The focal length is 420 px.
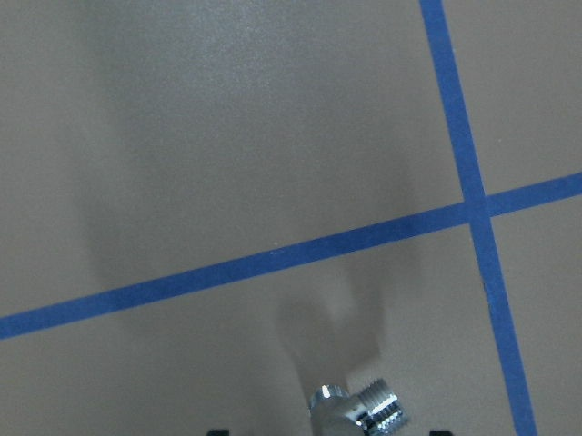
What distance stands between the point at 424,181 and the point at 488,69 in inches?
2.30

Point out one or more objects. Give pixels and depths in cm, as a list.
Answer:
- pipe [358, 413]: 15.9 cm

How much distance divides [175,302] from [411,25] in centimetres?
16.5

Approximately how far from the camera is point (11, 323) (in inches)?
7.47

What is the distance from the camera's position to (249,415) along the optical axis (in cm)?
19.5

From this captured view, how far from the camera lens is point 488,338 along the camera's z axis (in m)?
0.196

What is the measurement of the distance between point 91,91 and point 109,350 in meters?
0.117

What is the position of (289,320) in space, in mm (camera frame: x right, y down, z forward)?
(-1, 48, 193)

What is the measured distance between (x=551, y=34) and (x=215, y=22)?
153 millimetres

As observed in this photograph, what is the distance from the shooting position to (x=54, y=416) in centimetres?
19.2

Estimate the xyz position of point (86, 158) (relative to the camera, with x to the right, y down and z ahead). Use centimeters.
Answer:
(-9.1, -2.6, 18.7)

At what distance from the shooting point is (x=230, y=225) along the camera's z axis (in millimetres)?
190

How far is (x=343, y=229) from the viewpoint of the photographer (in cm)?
19.2

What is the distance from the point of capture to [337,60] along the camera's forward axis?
18.8 cm

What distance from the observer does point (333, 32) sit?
0.616 feet
